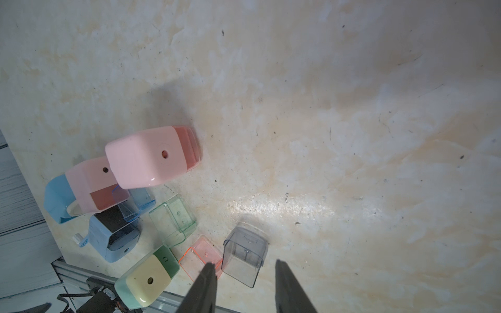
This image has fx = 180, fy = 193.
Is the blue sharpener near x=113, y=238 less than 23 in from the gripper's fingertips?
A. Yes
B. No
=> A. Yes
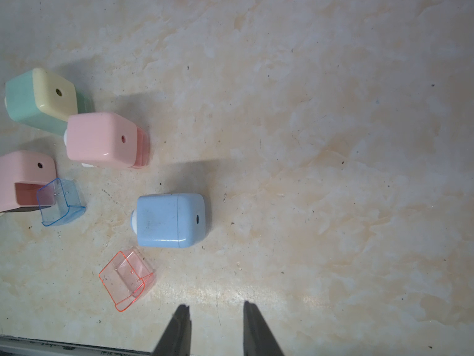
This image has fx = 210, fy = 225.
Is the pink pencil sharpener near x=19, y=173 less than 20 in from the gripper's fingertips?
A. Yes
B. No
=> A. Yes
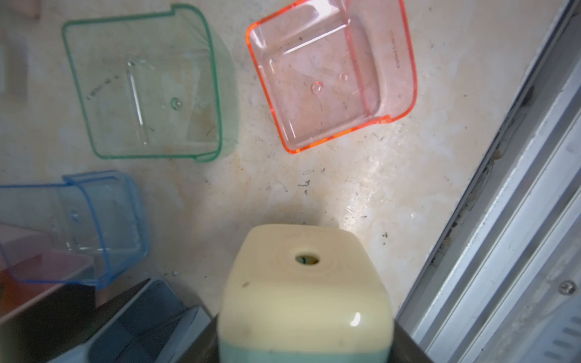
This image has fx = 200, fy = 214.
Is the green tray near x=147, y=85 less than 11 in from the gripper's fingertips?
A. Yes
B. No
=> A. Yes
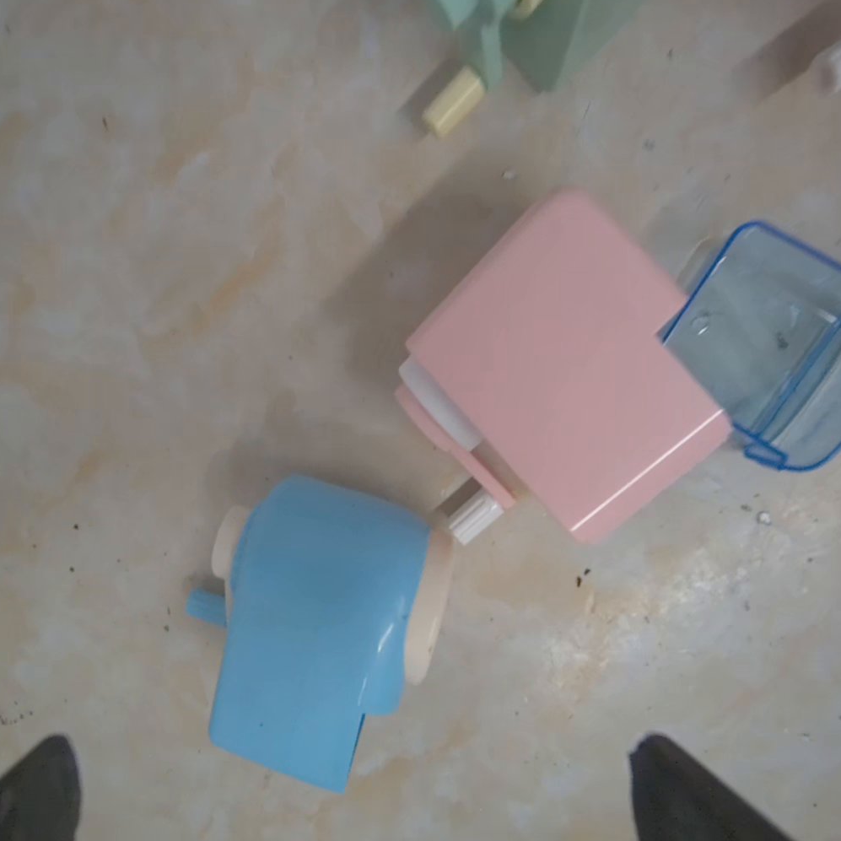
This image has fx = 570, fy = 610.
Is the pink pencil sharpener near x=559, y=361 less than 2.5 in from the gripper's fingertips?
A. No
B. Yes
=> A. No
